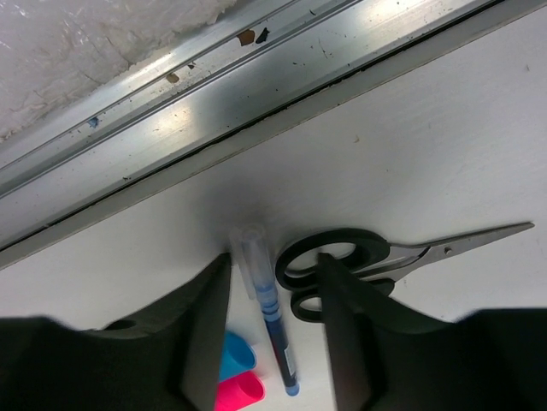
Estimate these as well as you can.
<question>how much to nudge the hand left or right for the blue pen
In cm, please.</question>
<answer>Left by 1 centimeter.</answer>
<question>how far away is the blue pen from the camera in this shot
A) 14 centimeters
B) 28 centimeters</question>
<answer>A)</answer>
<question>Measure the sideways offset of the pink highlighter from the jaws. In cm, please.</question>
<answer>Left by 2 centimeters.</answer>
